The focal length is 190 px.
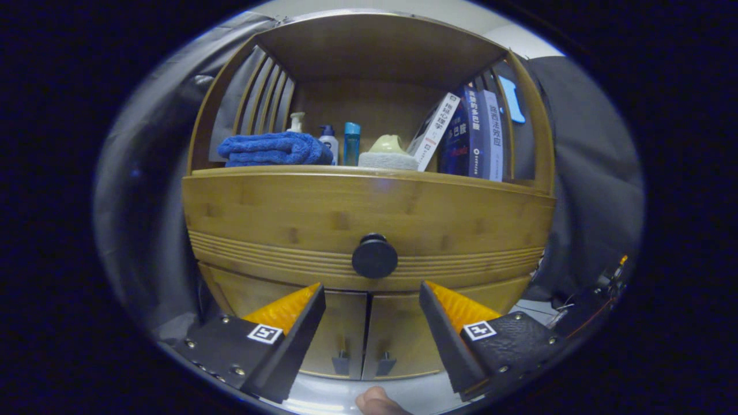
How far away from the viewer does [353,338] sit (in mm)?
226

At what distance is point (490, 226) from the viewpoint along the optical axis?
0.194 metres

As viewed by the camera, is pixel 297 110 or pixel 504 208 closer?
pixel 504 208

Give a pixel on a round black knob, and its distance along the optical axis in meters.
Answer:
(375,256), 0.157 meters

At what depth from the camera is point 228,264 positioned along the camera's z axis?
0.190 meters

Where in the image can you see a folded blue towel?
[271,148]

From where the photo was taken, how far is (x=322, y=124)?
487mm

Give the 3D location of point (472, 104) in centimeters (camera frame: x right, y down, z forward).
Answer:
(21.9, -28.2, 30.5)

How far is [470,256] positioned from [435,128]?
0.986 ft

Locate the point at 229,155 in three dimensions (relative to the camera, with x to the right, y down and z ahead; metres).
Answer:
(-0.223, -0.106, 0.215)

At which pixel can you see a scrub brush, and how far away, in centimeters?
(388, 153), 20.7 centimeters

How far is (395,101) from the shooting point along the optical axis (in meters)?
0.481

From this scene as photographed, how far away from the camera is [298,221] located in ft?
0.597

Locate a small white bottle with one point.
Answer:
(328, 140)

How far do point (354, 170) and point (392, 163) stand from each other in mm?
53

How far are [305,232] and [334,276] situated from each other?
0.065 meters

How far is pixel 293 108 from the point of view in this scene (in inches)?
18.23

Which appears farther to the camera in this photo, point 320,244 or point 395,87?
point 395,87

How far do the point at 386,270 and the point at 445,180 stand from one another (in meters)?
0.118

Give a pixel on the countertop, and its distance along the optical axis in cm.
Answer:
(242, 170), 17.2 cm

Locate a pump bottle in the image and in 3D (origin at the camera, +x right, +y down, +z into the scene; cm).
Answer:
(296,122), at (-20.2, -28.0, 41.0)

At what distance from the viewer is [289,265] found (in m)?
0.192

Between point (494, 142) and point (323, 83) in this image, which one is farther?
point (323, 83)
